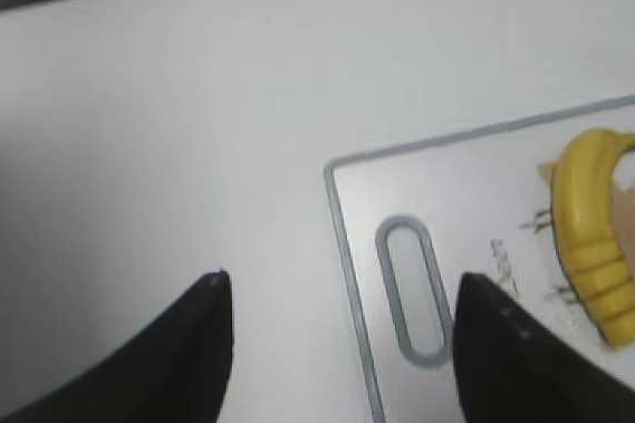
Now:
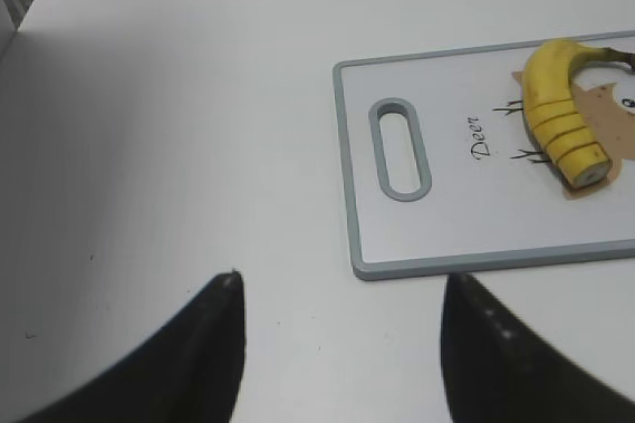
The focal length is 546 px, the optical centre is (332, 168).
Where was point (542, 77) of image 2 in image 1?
[579, 206]
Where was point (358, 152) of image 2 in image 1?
[372, 300]
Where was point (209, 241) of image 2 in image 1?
out of view
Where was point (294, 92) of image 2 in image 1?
[285, 206]
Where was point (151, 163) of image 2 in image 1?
hidden
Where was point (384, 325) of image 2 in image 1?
out of view
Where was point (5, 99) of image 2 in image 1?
out of view
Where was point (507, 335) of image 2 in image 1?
on the gripper
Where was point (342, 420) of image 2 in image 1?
out of view
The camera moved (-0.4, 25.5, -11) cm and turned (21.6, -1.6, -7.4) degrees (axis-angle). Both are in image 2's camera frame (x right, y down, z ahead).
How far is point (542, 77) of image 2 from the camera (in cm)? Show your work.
In image 1: (579, 206)
Lens distortion: small
Without the rotation = (579, 206) rotated by (-21.6, 1.6, 7.4) degrees = (606, 470)
Disparity in y = 470 - 77 = 393 px
Pixels from centre = 470 - 168 = 302 px
Depth = (focal length × move down - pixels from centre × move ahead) / disparity = (546 × 25.5 - 302 × (-11)) / 393 = (13923 - (-3322)) / 393 = 17245 / 393 = 43.9 cm
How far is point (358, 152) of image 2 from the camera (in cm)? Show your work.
In image 1: (372, 300)
Lens distortion: small
Without the rotation = (372, 300) rotated by (-21.6, 1.6, 7.4) degrees = (361, 560)
Disparity in y = 560 - 152 = 408 px
Pixels from centre = 560 - 168 = 392 px
Depth = (focal length × move down - pixels from centre × move ahead) / disparity = (546 × 25.5 - 392 × (-11)) / 408 = (13923 - (-4312)) / 408 = 18235 / 408 = 44.7 cm
